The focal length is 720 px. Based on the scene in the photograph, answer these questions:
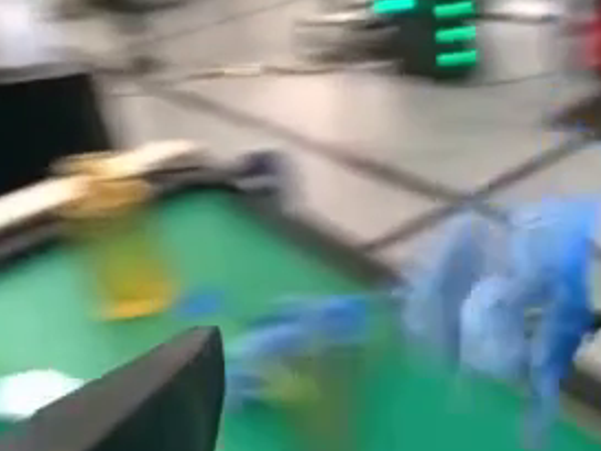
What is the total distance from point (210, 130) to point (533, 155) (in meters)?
1.55

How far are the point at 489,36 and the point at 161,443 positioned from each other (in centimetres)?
403.6

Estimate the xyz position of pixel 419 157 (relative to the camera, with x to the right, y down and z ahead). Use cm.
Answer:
(47.1, -26.7, 277.6)

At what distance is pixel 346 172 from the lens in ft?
9.09

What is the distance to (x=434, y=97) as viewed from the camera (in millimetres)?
3338

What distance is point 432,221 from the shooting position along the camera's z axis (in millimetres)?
2320

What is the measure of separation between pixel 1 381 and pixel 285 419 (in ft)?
0.77

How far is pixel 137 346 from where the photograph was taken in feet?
1.83

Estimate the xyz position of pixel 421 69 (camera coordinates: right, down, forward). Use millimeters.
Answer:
(613, -780, 3549)

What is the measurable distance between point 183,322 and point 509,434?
27.5 centimetres

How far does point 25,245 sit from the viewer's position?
2.379 feet

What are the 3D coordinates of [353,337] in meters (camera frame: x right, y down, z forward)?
(0.039, 0.080, 0.505)

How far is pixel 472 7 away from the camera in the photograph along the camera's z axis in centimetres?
332.5

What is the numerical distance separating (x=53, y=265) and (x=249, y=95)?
3.23 meters

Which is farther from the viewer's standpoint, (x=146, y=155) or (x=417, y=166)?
(x=417, y=166)

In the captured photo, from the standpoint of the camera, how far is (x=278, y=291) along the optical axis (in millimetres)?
591

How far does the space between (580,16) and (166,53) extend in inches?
103.58

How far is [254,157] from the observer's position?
0.75 metres

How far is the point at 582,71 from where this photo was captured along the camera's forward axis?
3203mm
